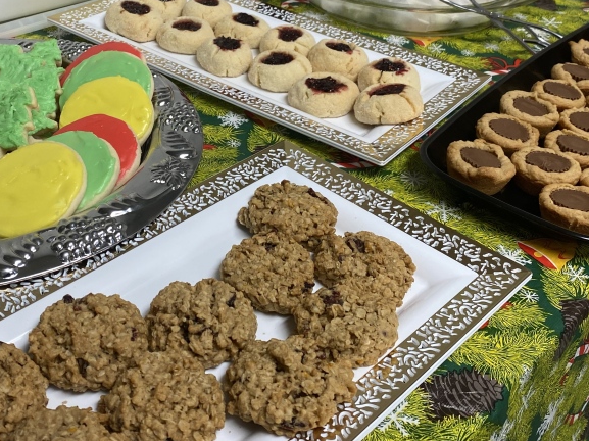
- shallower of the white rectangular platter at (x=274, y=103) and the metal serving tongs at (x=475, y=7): The white rectangular platter
